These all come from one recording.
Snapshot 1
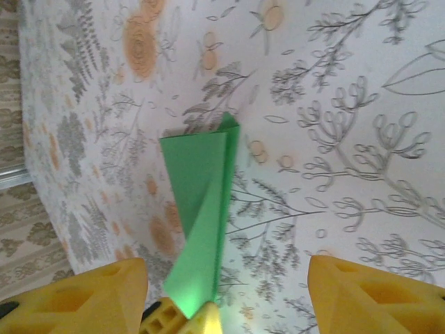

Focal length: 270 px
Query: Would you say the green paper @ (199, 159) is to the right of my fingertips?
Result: Nope
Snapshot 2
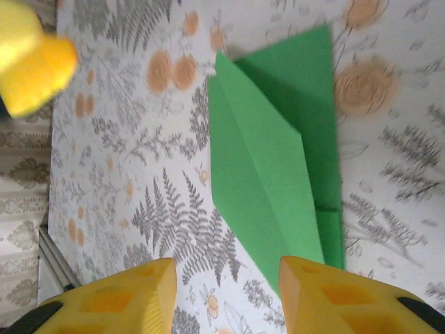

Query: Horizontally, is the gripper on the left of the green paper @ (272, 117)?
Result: Yep
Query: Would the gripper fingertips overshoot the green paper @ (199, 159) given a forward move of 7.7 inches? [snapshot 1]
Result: Yep
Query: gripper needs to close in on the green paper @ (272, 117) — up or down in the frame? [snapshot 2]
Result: up
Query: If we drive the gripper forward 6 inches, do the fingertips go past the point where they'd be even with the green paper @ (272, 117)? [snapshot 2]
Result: Yep
